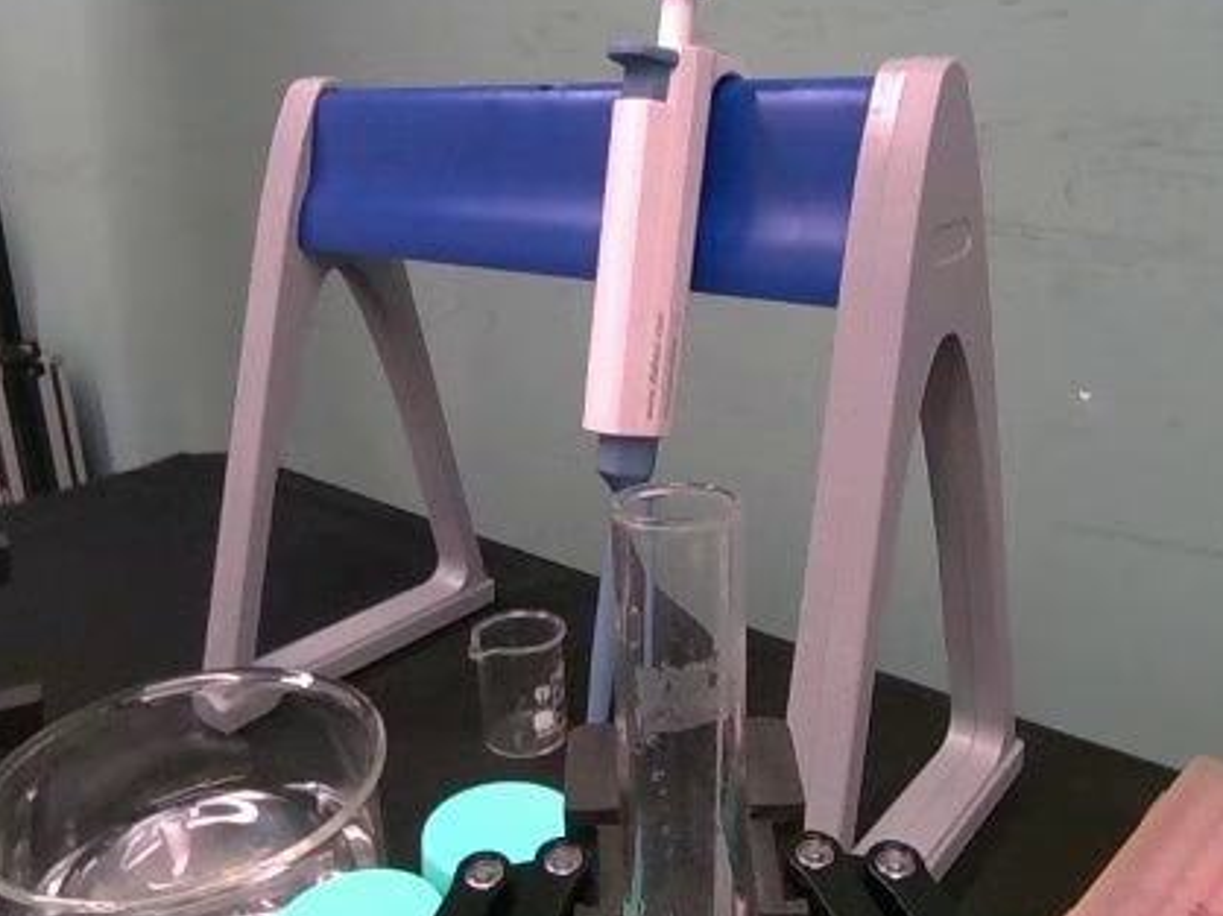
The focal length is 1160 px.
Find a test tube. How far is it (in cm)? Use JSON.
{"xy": [674, 531], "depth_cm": 14.8}
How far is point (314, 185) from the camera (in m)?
0.490
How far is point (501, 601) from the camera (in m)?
0.620
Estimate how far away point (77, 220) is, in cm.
158.8
